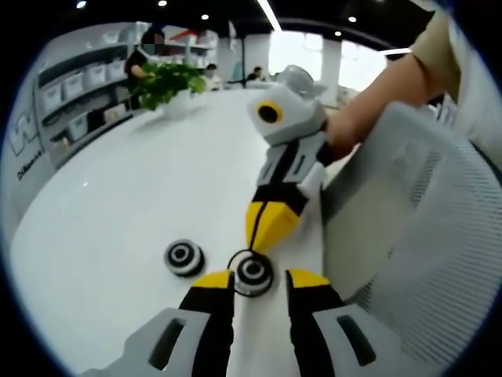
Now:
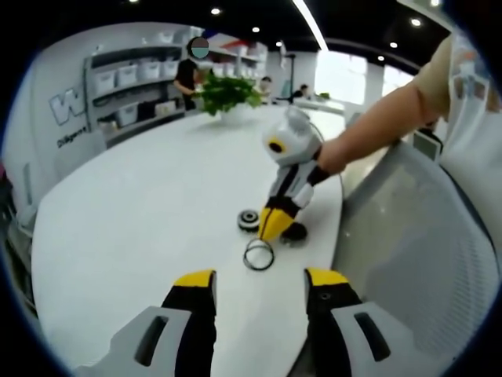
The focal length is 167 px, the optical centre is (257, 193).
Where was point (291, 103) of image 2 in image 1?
[244, 86]
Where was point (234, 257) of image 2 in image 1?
hidden
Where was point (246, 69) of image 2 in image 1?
[196, 58]
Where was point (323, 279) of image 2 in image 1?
on the gripper
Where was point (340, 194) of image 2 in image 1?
[316, 185]
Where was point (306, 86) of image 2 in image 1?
[260, 68]
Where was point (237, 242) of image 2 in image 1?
[173, 294]
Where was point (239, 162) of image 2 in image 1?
[176, 162]
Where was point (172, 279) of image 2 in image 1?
[115, 348]
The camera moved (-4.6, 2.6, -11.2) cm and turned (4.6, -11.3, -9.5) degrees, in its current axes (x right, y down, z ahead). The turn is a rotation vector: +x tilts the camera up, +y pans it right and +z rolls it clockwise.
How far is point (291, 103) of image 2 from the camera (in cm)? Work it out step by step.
In image 1: (244, 86)
Lens distortion: too large to triangulate
Depth ≈ 191.1 cm
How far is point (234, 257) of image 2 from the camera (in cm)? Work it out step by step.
In image 1: hidden, so can't triangulate
Depth ≈ 23.3 cm
